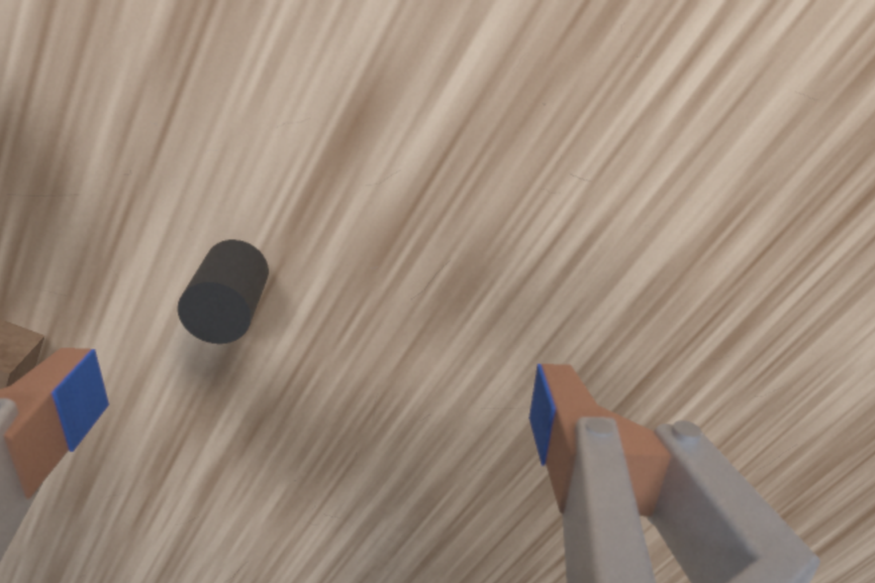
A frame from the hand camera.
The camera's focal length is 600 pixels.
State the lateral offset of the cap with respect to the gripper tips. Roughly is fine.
Left: 33 millimetres

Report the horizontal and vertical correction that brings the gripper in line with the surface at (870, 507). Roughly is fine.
Right: 225 millimetres; down: 131 millimetres

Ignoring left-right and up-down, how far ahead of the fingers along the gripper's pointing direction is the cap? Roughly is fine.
45 millimetres

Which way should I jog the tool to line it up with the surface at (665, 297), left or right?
Right

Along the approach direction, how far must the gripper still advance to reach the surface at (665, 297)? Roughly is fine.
82 millimetres

